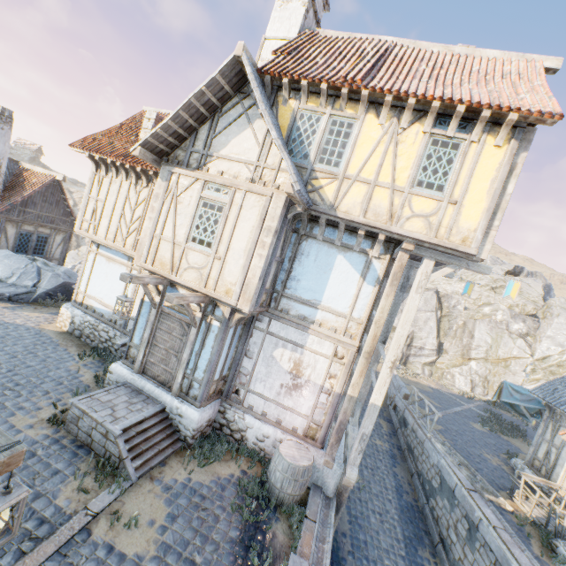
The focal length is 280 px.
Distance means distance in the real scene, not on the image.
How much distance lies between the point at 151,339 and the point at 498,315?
1579 inches

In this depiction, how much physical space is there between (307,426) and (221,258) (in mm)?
5136

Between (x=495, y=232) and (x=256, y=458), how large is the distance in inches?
326

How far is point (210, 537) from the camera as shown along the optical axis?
17.9ft

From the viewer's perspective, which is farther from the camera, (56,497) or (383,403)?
(383,403)

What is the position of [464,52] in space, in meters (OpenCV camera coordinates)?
(5.26, -6.67, 8.20)

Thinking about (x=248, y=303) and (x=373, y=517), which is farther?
(x=373, y=517)

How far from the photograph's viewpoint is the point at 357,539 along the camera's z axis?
9.49 m

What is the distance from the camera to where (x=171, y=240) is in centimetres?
795

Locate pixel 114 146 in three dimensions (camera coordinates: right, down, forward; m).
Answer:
(-6.19, -5.02, 10.40)

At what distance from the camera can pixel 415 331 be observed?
39.4 meters

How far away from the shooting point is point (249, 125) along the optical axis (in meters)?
7.49

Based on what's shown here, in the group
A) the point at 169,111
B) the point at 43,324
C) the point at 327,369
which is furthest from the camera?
the point at 169,111

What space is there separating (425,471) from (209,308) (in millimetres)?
11861

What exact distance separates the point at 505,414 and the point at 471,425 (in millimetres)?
7574

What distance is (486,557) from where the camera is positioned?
26.7ft

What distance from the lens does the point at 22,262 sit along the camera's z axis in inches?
543

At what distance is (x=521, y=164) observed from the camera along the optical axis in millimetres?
6195

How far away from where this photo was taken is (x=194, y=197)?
778 cm

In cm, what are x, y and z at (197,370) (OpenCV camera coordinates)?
(-233, 238, 774)

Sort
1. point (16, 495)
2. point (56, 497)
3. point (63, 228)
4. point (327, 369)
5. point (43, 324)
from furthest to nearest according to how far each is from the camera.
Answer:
point (63, 228)
point (43, 324)
point (327, 369)
point (56, 497)
point (16, 495)

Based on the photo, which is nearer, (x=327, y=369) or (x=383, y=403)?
(x=327, y=369)

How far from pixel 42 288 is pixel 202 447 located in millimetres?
11815
